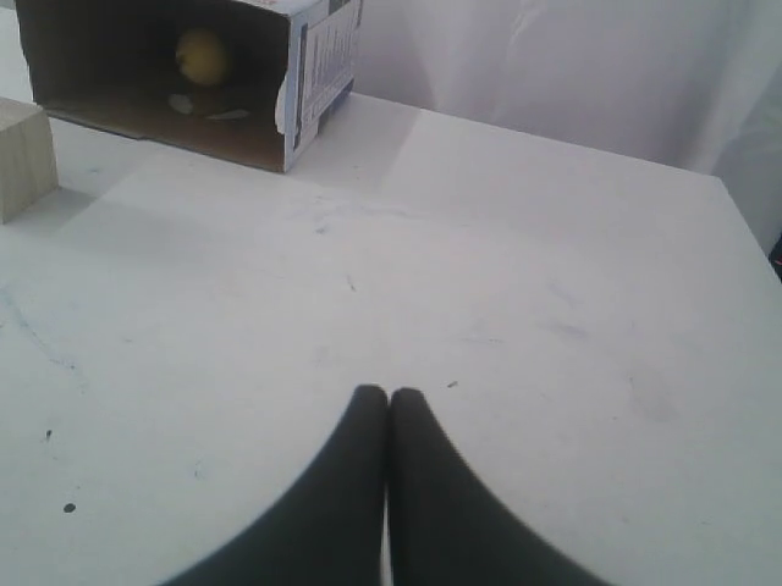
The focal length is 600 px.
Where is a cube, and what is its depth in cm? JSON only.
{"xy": [23, 156], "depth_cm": 41.9}
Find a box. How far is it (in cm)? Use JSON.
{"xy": [321, 55], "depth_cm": 54.0}
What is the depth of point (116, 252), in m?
0.412
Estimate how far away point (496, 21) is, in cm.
69.7
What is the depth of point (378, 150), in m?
0.604
